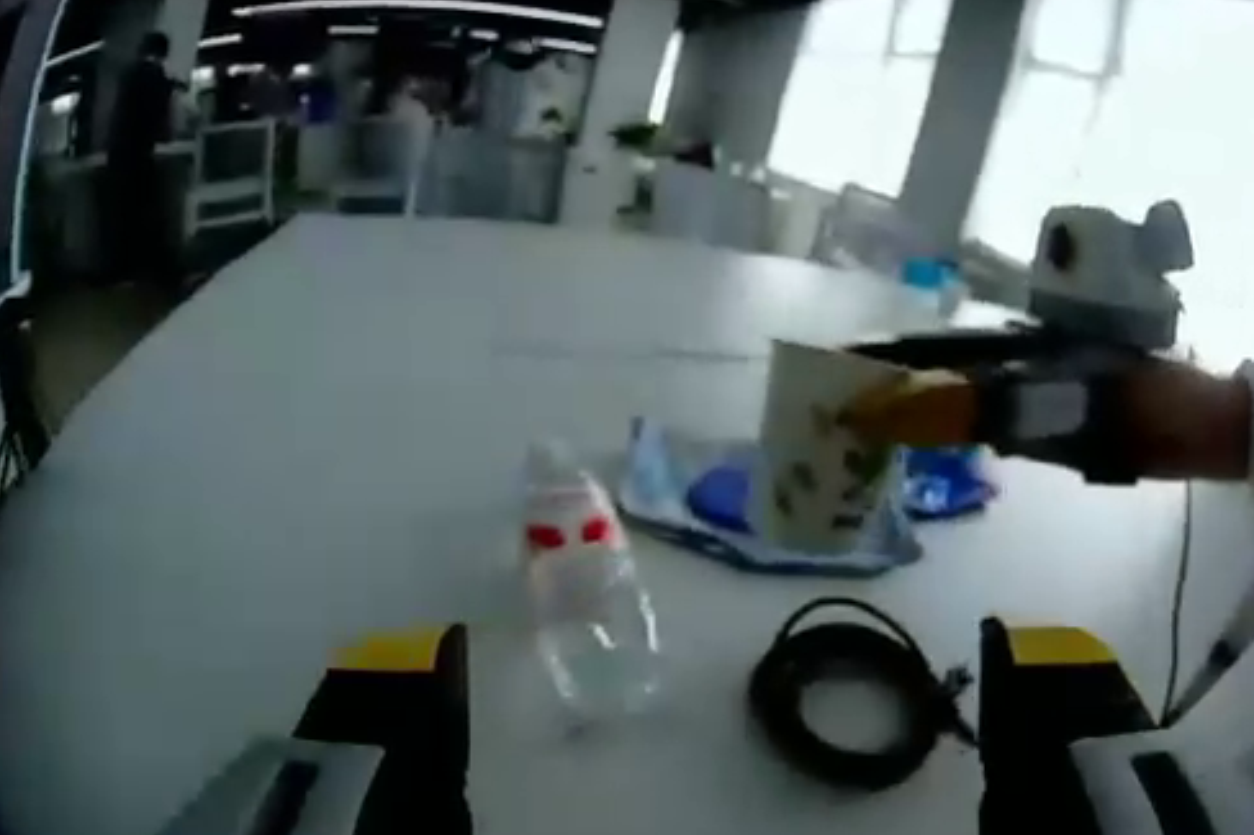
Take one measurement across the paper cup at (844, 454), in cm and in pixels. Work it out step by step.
True size ≈ 5.6 cm
Endpoints: (758, 441), (895, 463)
Size in the image = √((895 - 758)² + (463 - 441)²) = 139 px
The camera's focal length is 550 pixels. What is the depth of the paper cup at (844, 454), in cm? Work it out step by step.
Distance from the camera = focal length × true size / size in the image = 550 × 5.6 / 139 = 22.2 cm
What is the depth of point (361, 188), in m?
1.920
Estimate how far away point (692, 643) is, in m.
0.272
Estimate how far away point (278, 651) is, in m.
0.182
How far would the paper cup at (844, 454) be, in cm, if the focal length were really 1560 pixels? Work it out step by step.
Distance from the camera = focal length × true size / size in the image = 1560 × 5.6 / 139 = 62.8 cm
